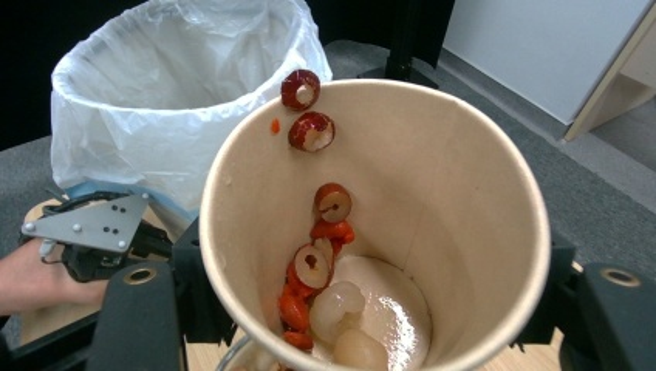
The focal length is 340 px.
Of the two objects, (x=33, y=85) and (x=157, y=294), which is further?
(x=33, y=85)

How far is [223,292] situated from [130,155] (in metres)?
0.222

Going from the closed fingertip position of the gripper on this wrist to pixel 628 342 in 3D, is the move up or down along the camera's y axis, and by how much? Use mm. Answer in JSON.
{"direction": "down", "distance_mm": 17}

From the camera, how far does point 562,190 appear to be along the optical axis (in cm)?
123.5

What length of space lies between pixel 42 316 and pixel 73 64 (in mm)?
295

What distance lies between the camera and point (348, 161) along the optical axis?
4.99 inches

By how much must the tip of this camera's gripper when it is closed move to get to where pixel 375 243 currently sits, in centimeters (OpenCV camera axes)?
(1.4, 2.1, 4.8)

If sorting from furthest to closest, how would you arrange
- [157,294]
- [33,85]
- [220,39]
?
[33,85] > [220,39] > [157,294]

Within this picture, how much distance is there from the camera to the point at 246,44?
36.7 centimetres

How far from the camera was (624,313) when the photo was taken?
54 millimetres

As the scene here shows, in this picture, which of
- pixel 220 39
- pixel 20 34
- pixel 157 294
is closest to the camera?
pixel 157 294

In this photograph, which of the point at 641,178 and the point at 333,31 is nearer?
the point at 641,178

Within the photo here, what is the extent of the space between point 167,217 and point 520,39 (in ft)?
5.076

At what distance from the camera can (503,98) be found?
60.93 inches

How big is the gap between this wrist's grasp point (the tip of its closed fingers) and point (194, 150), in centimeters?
16.1

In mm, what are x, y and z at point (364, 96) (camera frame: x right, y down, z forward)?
(11, -27, 102)

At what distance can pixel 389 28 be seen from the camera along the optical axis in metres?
1.592

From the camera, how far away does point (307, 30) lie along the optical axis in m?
0.302

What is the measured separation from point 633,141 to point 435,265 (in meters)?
1.755

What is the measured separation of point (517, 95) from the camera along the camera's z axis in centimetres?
148.3

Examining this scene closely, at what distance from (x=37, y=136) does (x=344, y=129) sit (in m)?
1.660

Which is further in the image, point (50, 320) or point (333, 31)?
point (333, 31)

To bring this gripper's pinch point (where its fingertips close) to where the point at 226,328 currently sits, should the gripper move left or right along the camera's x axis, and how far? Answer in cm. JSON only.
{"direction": "left", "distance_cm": 3.2}

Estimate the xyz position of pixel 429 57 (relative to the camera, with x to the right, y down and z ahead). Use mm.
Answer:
(470, -586, 1540)

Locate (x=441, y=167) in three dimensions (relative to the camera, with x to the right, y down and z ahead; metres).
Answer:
(0.036, -0.005, 0.105)

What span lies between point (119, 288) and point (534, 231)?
0.270ft

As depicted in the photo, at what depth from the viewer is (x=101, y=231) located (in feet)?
0.907
